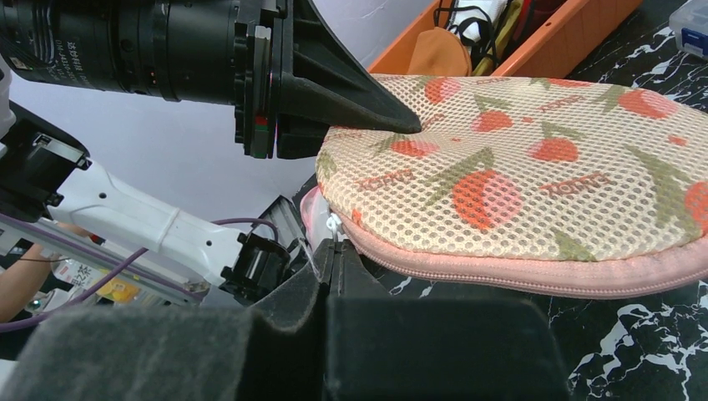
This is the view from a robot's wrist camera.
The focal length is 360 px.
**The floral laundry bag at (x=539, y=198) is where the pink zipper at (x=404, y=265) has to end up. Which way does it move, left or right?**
Right.

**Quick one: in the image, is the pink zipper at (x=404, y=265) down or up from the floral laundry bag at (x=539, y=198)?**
Down.

